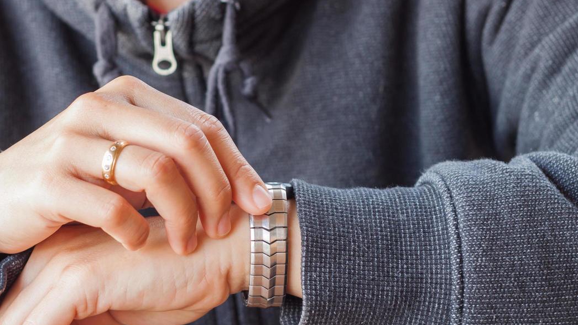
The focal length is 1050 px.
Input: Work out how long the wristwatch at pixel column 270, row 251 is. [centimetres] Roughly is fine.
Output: Somewhere around 6 centimetres.
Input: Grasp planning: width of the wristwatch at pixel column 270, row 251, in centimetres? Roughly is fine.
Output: Roughly 2 centimetres.
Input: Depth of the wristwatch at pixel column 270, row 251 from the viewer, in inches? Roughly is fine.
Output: Approximately 20 inches.
